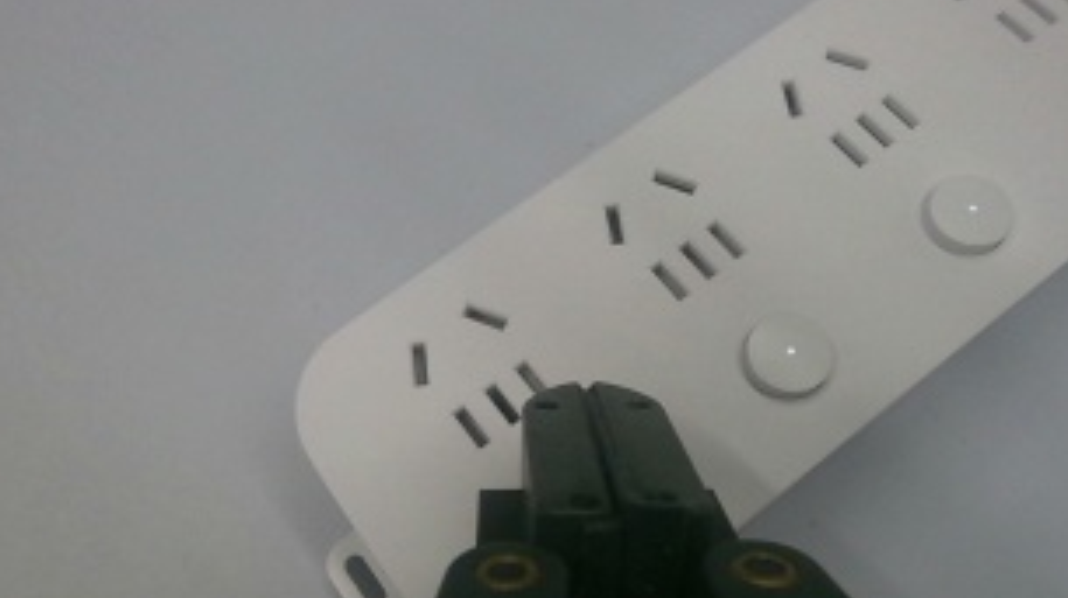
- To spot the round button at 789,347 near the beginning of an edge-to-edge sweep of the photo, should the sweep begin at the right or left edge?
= right
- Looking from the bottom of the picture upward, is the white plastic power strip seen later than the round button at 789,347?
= yes
